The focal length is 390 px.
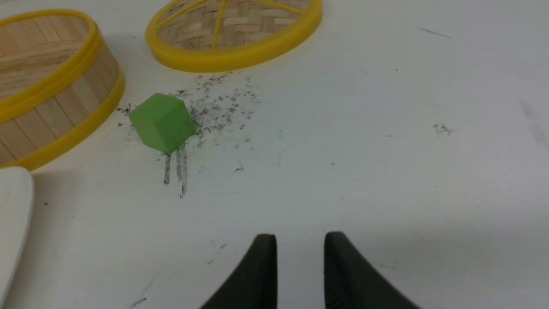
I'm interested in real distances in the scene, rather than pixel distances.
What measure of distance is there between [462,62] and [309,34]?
0.165 m

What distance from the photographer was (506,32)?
15.03 inches

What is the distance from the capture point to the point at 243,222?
0.265m

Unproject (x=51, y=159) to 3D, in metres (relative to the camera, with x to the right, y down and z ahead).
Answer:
(-0.207, -0.002, 0.350)

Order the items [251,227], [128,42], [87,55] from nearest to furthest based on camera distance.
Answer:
1. [251,227]
2. [87,55]
3. [128,42]

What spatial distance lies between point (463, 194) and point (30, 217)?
0.294 metres

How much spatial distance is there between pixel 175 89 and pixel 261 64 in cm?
9.4

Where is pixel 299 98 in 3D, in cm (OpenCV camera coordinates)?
(1.5, -5.9, 35.9)

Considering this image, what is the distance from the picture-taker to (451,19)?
41.7 centimetres

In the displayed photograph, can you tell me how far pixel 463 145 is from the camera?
0.932 feet

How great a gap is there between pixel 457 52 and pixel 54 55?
43.9cm

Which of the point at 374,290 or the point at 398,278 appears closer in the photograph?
the point at 374,290

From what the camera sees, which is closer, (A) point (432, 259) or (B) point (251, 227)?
(A) point (432, 259)

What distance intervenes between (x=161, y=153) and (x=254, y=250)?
0.251m

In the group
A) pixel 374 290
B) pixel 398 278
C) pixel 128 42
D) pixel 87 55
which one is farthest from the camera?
pixel 128 42

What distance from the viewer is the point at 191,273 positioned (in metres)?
0.243

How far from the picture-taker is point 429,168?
27.3 cm

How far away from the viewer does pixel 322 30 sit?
1.465ft

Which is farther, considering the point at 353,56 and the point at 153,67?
the point at 153,67

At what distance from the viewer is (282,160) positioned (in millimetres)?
303

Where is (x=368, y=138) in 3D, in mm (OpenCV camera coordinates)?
(67, -18, 305)

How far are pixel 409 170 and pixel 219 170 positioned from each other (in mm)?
142

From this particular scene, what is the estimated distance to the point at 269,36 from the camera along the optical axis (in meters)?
0.417
